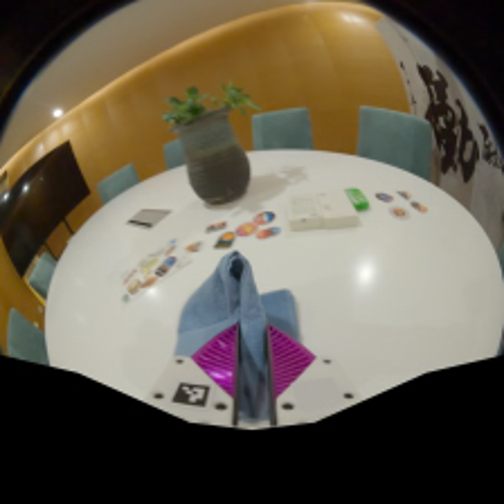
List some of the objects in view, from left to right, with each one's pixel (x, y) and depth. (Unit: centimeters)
teal chair: [124, 178], 159.6 cm
gray notebook: [147, 217], 73.8 cm
teal chair: [174, 154], 157.0 cm
green leafy plant: [187, 109], 39.3 cm
dark ceramic vase: [217, 165], 50.5 cm
round colorful sticker: [248, 228], 47.1 cm
round colorful sticker: [266, 217], 48.9 cm
teal chair: [286, 129], 120.0 cm
white box: [304, 210], 41.6 cm
round colorful sticker: [399, 212], 37.0 cm

